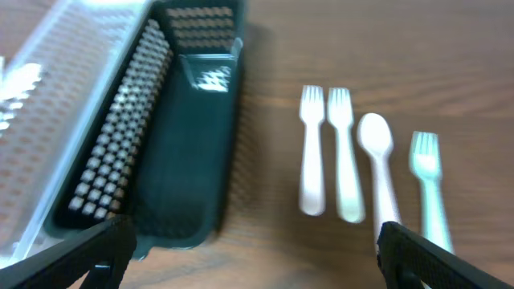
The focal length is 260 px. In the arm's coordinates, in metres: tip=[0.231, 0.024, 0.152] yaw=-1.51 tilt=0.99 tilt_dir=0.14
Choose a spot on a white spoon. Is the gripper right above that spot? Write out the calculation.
White spoon: pixel (373, 132)
Spot straight below the gripper: (275, 278)
Error right in the picture ≈ 0.117 m
Error up in the picture ≈ 0.147 m
Picture right, in the arm's axes = (cos(yaw), sin(yaw)) = (cos(-1.51), sin(-1.51)) = (0.061, -0.998)
Picture up, in the arm's axes = (-sin(yaw), cos(yaw)) = (0.998, 0.061)
Move = error right × picture right + error up × picture up = 0.117 × (0.061, -0.998) + 0.147 × (0.998, 0.061) = (0.154, -0.108) m
New position = tip + move = (0.231, 0.024) + (0.154, -0.108) = (0.385, -0.084) m
Distance to move = √(0.154² + (-0.108)²) = 0.188 m
Lined up (within 0.02 m)? 0.188 ≥ 0.02, so no
